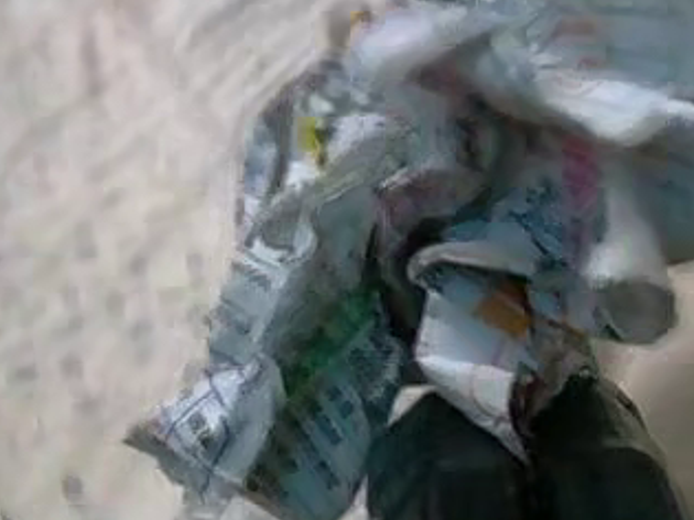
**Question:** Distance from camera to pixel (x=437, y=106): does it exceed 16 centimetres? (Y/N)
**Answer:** N

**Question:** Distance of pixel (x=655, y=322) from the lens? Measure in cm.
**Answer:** 8.3 centimetres

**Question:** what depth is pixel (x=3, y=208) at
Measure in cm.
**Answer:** 31.7 centimetres

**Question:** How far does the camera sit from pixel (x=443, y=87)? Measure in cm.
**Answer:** 9.1 centimetres

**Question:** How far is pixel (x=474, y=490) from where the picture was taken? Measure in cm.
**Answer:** 6.9 centimetres

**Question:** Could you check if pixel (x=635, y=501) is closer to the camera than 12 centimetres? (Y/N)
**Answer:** Y

